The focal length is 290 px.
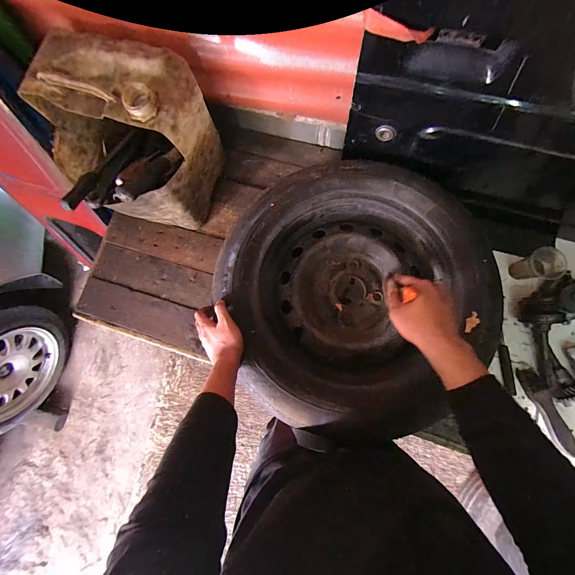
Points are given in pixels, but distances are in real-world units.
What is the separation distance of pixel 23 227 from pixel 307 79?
4.357ft

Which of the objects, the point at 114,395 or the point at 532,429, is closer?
the point at 532,429

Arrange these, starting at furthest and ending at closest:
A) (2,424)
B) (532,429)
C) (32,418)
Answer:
(32,418)
(2,424)
(532,429)

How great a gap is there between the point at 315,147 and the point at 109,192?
1.722 feet

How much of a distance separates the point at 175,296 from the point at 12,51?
594 millimetres

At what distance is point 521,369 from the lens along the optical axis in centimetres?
64.7

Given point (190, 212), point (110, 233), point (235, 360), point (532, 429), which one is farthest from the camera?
point (110, 233)

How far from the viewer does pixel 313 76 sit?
1.856 feet

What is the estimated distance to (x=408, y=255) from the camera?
61.2 centimetres

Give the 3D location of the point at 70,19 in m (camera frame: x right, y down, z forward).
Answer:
(-0.416, -0.514, 0.565)

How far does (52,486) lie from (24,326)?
771 millimetres

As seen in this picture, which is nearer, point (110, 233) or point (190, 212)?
point (190, 212)

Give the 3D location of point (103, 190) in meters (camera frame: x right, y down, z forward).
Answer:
(-0.375, -0.198, 0.601)

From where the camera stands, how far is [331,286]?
0.61 m

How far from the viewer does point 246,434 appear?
1.28m

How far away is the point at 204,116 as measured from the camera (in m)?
0.63

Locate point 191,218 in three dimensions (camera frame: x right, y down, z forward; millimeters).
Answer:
(-230, -166, 708)

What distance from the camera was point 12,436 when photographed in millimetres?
1363

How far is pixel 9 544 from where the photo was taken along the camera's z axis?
4.374 feet

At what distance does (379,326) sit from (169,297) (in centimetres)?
51.1

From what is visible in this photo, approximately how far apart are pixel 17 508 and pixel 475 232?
2115 mm

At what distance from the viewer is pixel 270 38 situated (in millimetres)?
518

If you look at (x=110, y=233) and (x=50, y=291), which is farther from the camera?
(x=50, y=291)
